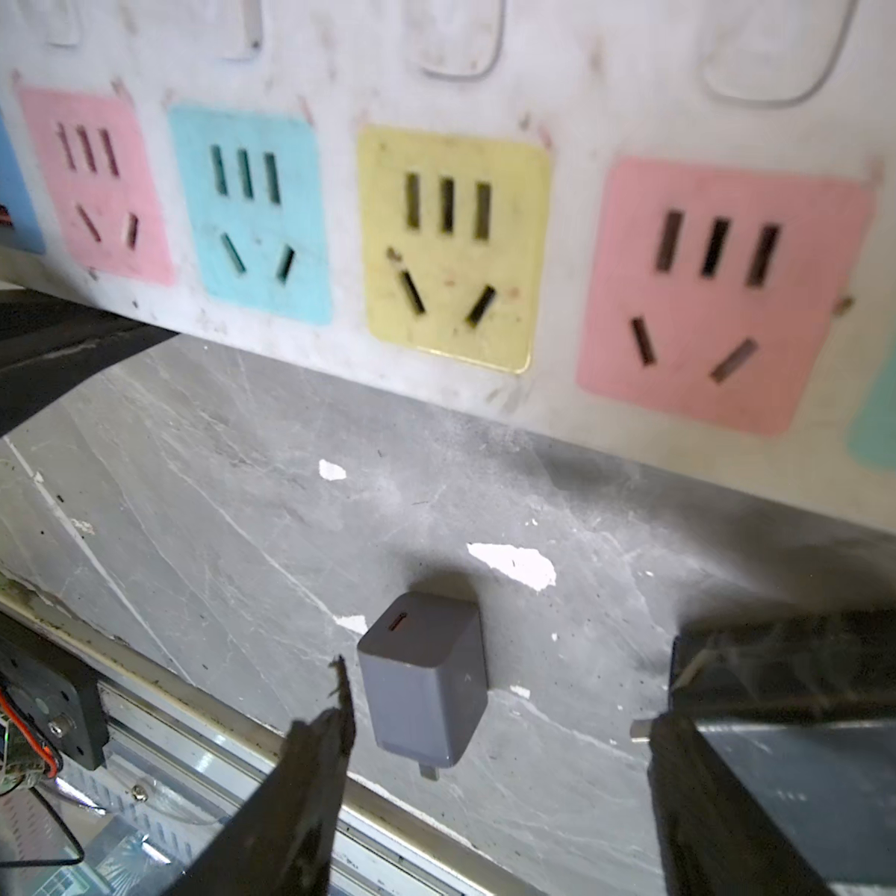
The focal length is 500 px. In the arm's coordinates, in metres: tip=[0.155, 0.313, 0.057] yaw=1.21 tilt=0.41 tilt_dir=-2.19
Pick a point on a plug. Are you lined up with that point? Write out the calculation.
Plug: pixel (422, 683)
Spot straight below the gripper: (563, 583)
Offset right in the image ≈ -0.030 m
Offset up in the image ≈ -0.020 m
Image right, in the arm's axes = (cos(yaw), sin(yaw)) = (cos(1.21), sin(1.21)) = (0.353, 0.936)
Image up, in the arm's axes = (-sin(yaw), cos(yaw)) = (-0.936, 0.353)
Move = offset right * image right + offset up * image up = -0.030 * (0.353, 0.936) + (-0.020) * (-0.936, 0.353) = (0.008, -0.035) m
Goal = tip + move = (0.155, 0.313) + (0.008, -0.035) = (0.163, 0.278) m
Distance to move = sqrt(0.008^2 + (-0.035)^2) = 0.036 m
Lined up (within 0.02 m)? 0.036 >= 0.02, so no
